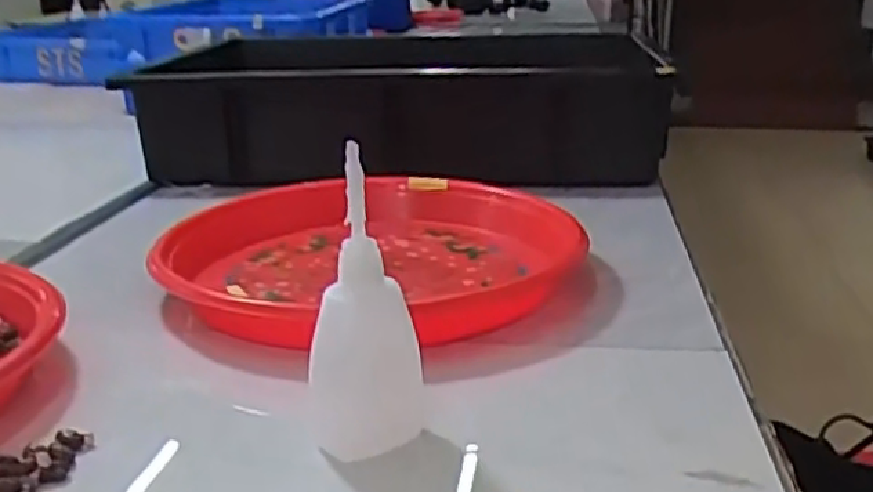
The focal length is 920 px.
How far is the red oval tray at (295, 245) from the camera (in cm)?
53.4
